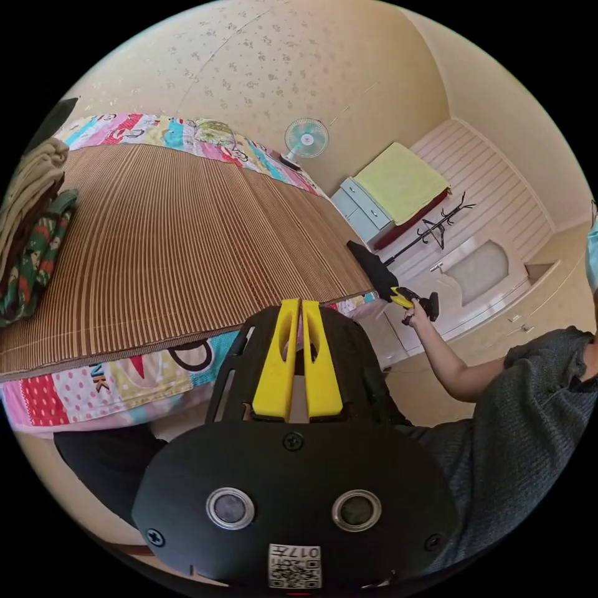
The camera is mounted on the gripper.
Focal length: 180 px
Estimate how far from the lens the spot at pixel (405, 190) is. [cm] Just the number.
164.0
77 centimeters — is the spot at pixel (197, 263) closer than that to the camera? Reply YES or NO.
YES
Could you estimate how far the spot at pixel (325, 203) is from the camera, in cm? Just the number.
111.6
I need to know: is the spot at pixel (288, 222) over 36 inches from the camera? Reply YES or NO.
NO
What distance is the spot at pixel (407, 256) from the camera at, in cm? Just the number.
208.2
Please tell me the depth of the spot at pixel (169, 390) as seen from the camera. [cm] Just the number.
19.8
